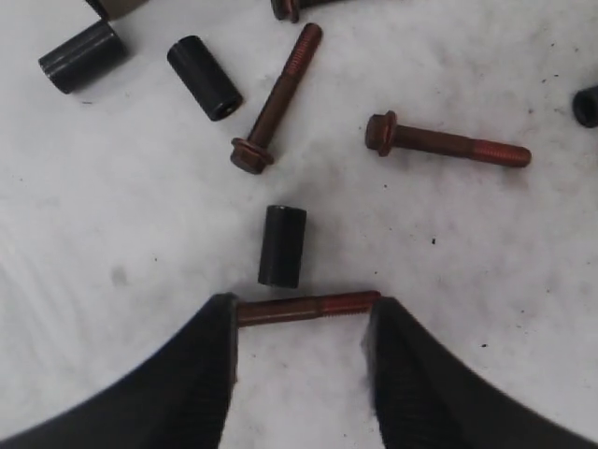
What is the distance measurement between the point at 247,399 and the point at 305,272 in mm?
60

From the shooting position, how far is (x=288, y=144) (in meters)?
0.211

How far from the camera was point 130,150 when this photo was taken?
0.210 meters

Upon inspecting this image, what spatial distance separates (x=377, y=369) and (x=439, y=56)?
0.517 feet

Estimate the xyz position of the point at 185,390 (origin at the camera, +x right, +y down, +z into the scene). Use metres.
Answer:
(-0.018, 0.029, 0.073)

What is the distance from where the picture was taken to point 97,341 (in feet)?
0.666

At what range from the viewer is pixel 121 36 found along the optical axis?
0.702 ft

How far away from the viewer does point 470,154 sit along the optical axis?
20.5 cm

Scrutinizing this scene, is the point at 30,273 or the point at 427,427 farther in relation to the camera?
the point at 30,273

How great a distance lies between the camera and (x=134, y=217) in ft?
0.681

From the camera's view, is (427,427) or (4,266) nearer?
(427,427)

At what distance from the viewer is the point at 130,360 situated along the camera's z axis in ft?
0.665

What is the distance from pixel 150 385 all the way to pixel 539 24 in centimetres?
22.8

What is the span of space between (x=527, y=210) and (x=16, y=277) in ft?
0.753

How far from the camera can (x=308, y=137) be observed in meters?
0.212

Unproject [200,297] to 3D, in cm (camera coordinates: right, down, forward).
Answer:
(-4.4, 4.1, 20.5)

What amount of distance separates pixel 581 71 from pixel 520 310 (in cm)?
11.4

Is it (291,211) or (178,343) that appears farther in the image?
(291,211)

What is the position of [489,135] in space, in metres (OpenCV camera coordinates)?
(0.087, -0.032, 0.213)

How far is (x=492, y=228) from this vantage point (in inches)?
8.25
